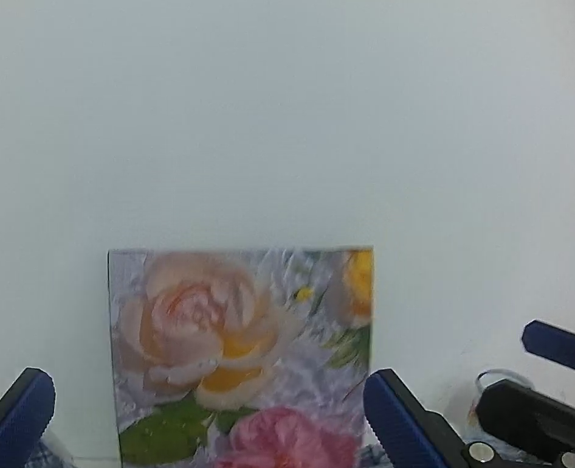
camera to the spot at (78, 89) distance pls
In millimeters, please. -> 332 millimeters
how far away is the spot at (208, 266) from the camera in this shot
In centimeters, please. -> 38.0 centimeters
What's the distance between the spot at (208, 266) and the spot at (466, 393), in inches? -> 20.1 inches
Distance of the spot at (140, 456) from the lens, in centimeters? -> 33.9 centimeters
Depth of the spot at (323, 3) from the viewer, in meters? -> 0.405 meters
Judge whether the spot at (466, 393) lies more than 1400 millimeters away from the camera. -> no
